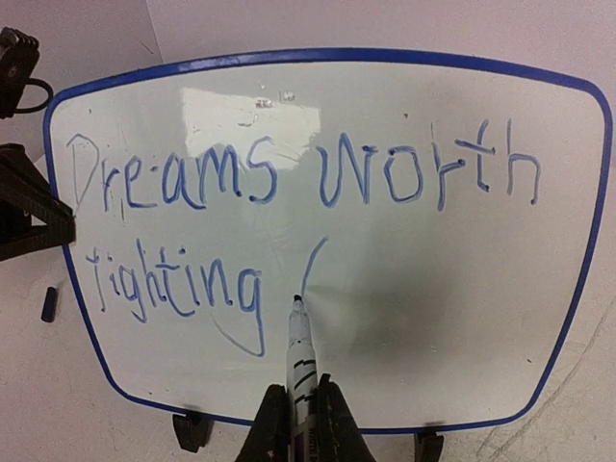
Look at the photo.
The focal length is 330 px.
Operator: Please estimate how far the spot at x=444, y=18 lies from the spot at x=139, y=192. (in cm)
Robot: Roughly 47.9 centimeters
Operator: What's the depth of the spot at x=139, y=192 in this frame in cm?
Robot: Roughly 14.7 centimeters
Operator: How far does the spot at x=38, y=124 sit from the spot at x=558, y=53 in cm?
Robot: Roughly 90.9 centimeters
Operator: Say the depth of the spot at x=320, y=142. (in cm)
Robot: Roughly 12.9 centimeters
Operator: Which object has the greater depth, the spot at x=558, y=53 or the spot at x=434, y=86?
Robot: The spot at x=558, y=53
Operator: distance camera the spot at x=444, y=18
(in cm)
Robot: Roughly 38.9 centimeters
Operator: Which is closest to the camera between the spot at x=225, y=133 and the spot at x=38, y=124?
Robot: The spot at x=225, y=133
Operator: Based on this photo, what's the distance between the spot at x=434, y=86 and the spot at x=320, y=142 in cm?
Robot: Roughly 5.2 centimeters
